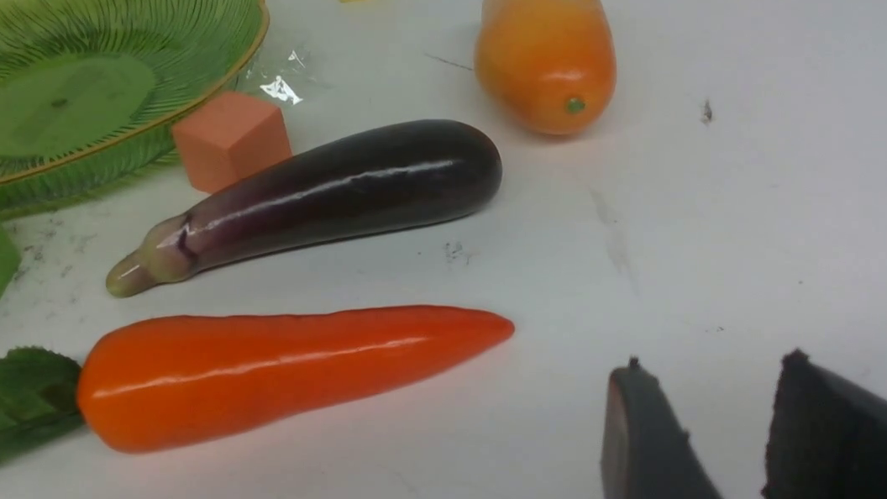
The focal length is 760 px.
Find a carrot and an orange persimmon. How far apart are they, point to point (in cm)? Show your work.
Carrot: at (190, 379), depth: about 24.7 cm
Orange persimmon: at (545, 68), depth: about 33.3 cm
Difference in the image plane: about 17.7 cm
Depth difference = 33.3 - 24.7 = 8.6 cm
Straight-line distance = sqrt(difference in the image plane^2 + depth difference^2) = sqrt(17.7^2 + 8.6^2) = 19.7 cm
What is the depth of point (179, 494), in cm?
25.1
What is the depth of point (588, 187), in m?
0.345
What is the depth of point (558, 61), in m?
0.332
